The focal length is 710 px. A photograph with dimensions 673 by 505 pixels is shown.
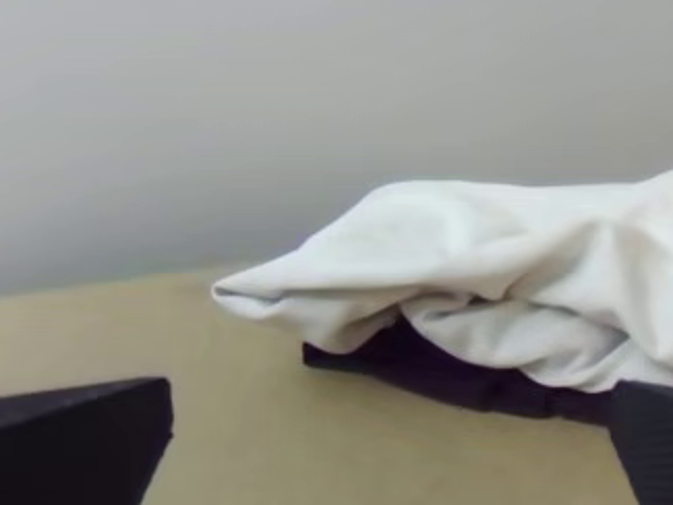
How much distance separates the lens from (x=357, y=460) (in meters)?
0.317

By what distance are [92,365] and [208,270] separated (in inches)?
6.03

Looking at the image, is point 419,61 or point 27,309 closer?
point 27,309

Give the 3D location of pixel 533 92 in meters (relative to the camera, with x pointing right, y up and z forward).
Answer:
(0.180, 0.147, 0.625)

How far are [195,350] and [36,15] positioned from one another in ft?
1.041

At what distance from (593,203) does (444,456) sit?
0.528 feet

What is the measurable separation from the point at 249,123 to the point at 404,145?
0.452 feet

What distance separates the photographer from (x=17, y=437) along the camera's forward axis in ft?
0.225

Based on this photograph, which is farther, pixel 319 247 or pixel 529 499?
pixel 319 247

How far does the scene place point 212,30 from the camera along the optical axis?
562mm

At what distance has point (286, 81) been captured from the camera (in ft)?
1.923

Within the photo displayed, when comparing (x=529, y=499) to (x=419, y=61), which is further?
(x=419, y=61)

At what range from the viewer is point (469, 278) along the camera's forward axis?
30.0 centimetres

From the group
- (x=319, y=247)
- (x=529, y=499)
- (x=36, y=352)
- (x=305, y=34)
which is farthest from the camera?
(x=305, y=34)

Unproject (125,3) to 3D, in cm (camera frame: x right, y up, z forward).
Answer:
(-17.6, 20.2, 54.2)

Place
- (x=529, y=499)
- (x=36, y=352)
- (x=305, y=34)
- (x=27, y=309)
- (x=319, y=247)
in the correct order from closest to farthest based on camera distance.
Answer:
(x=529, y=499)
(x=319, y=247)
(x=36, y=352)
(x=27, y=309)
(x=305, y=34)

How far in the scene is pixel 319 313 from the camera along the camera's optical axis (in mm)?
327

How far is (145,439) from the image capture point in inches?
3.83

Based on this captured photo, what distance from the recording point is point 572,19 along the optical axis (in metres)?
0.609

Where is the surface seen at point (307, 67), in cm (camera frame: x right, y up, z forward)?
(-2.6, 15.5, 58.5)

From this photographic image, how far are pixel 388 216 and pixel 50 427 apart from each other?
298mm

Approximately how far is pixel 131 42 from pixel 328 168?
0.660ft

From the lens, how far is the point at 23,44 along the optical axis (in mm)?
537
